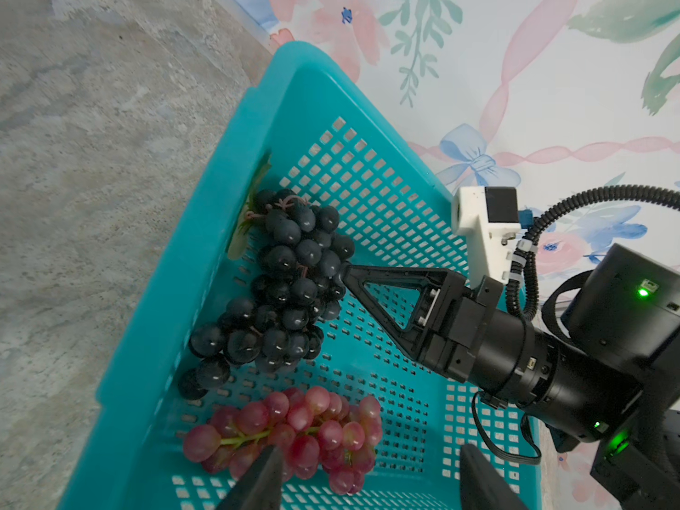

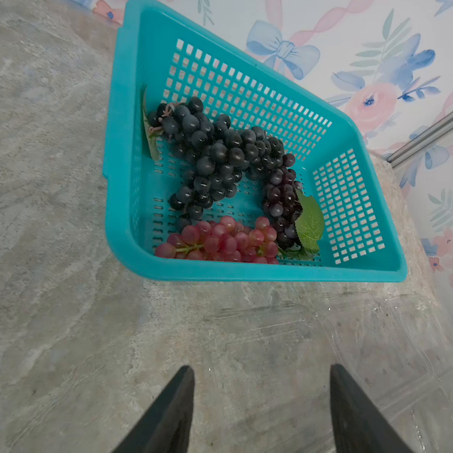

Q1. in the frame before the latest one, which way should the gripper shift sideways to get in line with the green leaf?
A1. Right.

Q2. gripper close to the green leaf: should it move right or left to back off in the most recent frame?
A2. Left.

